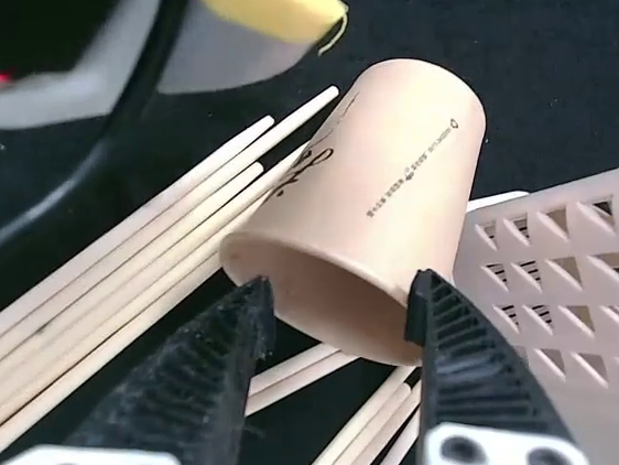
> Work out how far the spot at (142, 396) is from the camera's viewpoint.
Around 9 cm.
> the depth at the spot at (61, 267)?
Around 17 cm.
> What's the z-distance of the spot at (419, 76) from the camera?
Around 18 cm.
